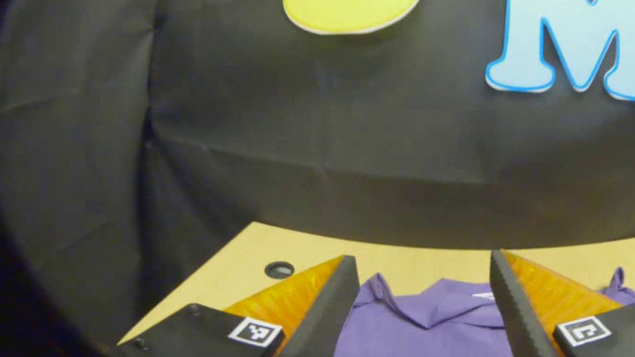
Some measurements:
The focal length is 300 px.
Given the point at (296, 76) and the point at (175, 156), the farther one from the lens is the point at (175, 156).
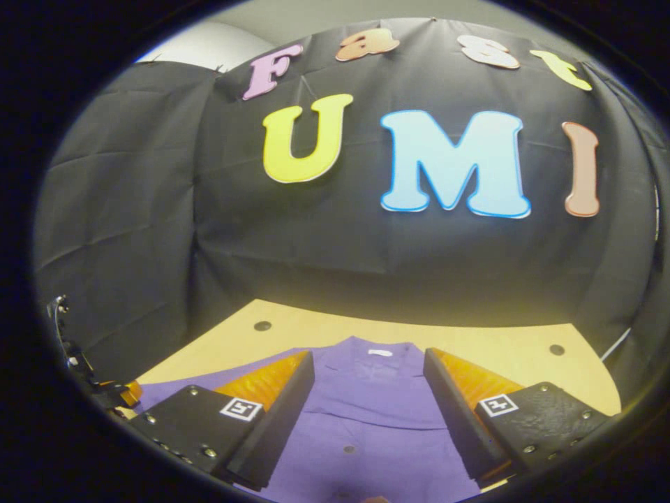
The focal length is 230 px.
Given the point at (393, 348) and the point at (348, 376), the farther one from the lens is the point at (393, 348).
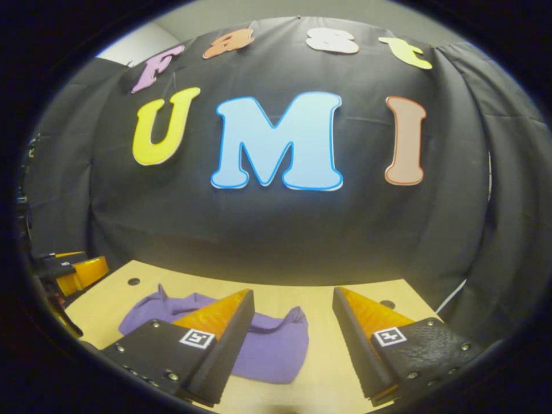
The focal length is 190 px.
Given the point at (335, 206) and the point at (155, 230), the farther one from the lens is the point at (155, 230).
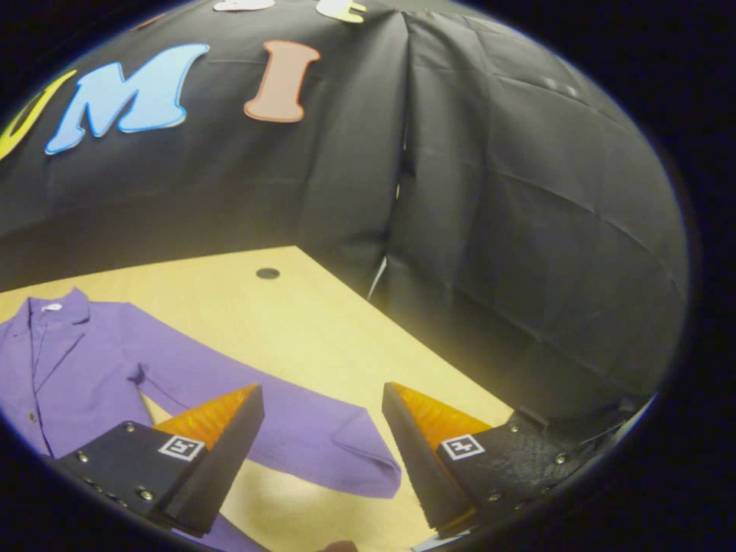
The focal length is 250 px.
Given the point at (372, 291) and the cuff at pixel (372, 464), the farther one from the lens is the point at (372, 291).
